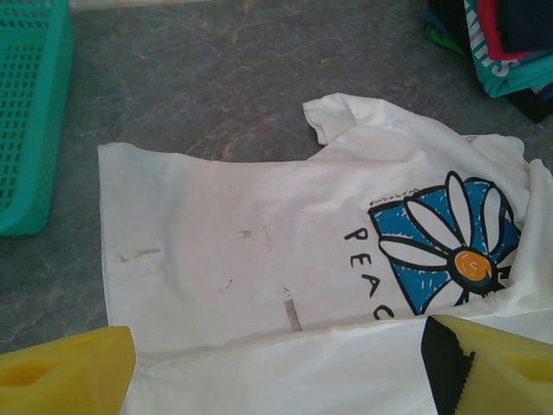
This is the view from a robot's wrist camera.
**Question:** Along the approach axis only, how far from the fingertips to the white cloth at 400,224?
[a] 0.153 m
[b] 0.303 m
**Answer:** [b] 0.303 m

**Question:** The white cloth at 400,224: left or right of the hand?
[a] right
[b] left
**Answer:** [a] right

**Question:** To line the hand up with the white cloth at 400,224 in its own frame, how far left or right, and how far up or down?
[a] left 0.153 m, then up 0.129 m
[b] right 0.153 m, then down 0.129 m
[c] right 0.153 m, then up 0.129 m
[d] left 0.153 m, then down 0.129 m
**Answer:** [b] right 0.153 m, then down 0.129 m

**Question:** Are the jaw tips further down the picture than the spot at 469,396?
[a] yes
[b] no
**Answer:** [b] no

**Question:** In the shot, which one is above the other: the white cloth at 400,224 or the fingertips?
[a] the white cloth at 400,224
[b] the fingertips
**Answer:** [a] the white cloth at 400,224

